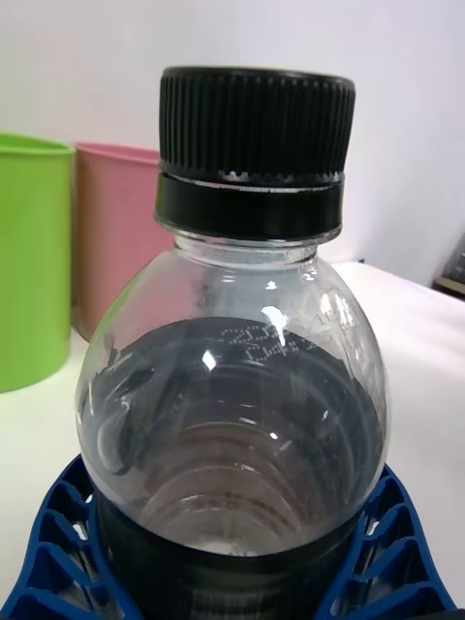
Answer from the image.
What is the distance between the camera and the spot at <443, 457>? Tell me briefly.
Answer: Somewhere near 15.4 in.
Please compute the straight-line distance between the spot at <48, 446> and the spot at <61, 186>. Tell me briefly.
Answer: Roughly 8.8 in in a straight line.
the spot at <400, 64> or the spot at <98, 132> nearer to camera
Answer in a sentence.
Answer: The nearer one is the spot at <98, 132>.
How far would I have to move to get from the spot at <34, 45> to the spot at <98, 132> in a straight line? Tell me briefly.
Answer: Close to 4.1 in.
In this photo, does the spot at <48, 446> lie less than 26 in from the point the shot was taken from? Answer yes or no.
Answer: yes
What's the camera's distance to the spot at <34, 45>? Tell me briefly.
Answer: Roughly 15.7 in from the viewpoint.
